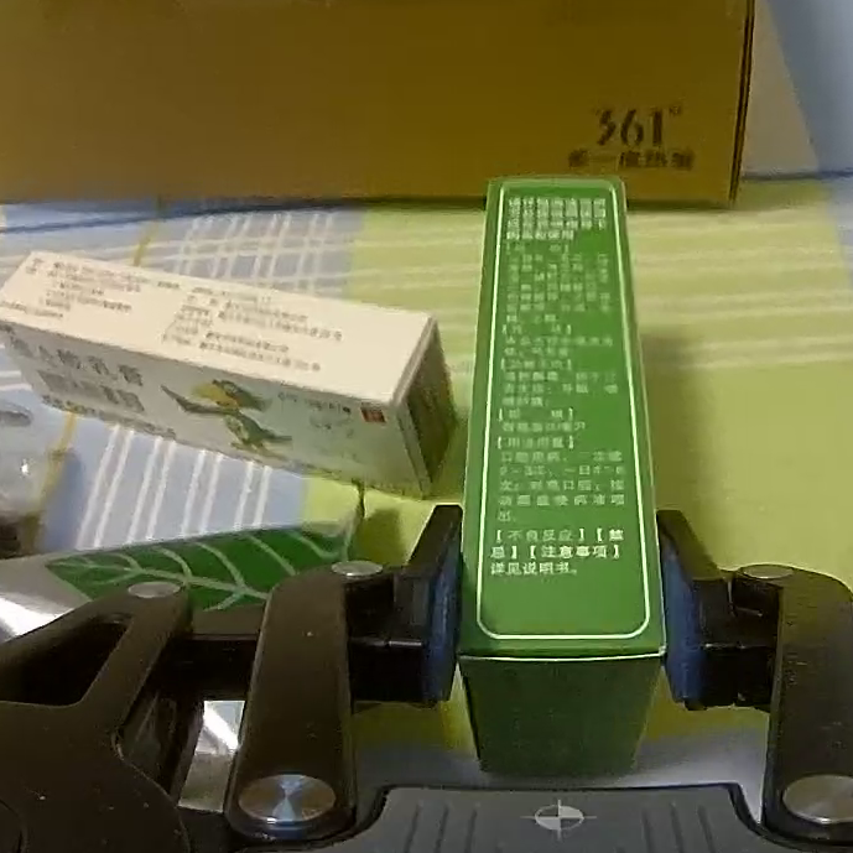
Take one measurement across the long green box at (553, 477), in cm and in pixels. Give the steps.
True size ~ 2.6 cm
Opposite edges: (464, 477), (653, 477)
Size in the image = 653 - 464 = 189 px
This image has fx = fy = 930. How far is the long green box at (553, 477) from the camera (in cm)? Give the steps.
Depth = focal length * true size / size in the image = 930 * 2.6 / 189 = 12.8 cm
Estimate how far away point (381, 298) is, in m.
0.26
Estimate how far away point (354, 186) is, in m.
0.28
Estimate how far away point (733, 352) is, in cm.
24.1
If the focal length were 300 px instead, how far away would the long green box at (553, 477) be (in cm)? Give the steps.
Depth = focal length * true size / size in the image = 300 * 2.6 / 189 = 4.1 cm
